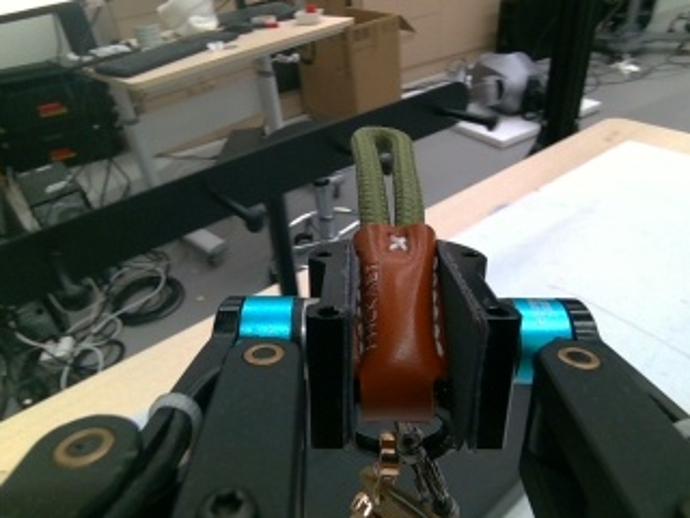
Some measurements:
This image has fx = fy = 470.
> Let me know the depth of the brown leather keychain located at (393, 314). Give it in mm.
roughly 89 mm
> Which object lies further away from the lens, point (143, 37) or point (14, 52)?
point (14, 52)
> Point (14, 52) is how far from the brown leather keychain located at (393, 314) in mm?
roughly 3019 mm
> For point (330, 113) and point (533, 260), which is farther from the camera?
point (330, 113)
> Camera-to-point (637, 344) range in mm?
roughly 344 mm
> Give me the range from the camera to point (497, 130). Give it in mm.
roughly 2385 mm
